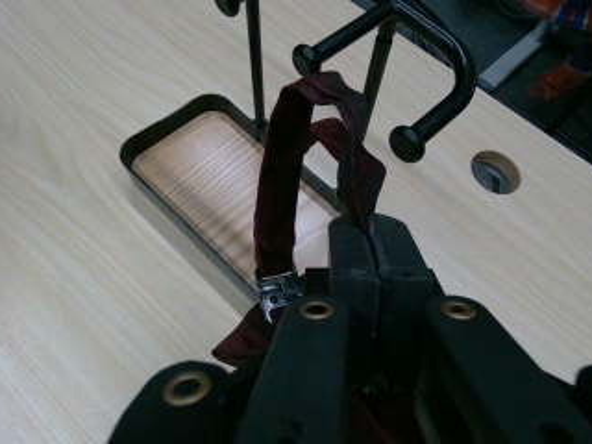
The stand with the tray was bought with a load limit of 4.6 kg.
> closest to cam between point [12, 211] and the knobbed hook @ [308, 61]?
the knobbed hook @ [308, 61]
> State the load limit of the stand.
4.6 kg
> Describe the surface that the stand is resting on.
It is a light wood-grain tabletop with a round hole in it.
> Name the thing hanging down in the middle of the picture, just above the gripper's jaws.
It is a dark red fabric strap with a metal buckle.
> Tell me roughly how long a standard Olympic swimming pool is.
An Olympic swimming pool is 50 metres long.
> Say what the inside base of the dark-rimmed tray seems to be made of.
It seems to be made of pale wood with a striped grain.
